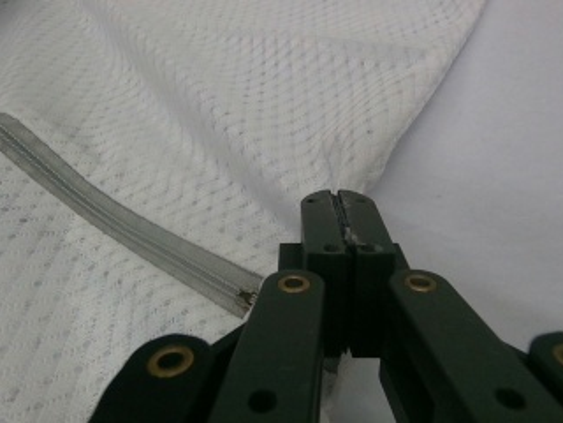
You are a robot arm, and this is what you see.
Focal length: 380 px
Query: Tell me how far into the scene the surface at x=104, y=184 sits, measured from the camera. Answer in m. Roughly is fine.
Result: 0.17
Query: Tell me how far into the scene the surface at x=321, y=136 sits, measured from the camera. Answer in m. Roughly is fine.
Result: 0.16
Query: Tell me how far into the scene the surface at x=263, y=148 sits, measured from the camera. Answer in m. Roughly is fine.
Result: 0.15
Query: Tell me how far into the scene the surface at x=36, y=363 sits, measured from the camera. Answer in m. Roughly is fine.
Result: 0.12
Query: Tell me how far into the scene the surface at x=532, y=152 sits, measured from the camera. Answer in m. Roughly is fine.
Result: 0.14
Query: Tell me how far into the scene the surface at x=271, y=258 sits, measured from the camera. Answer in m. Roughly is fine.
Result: 0.13
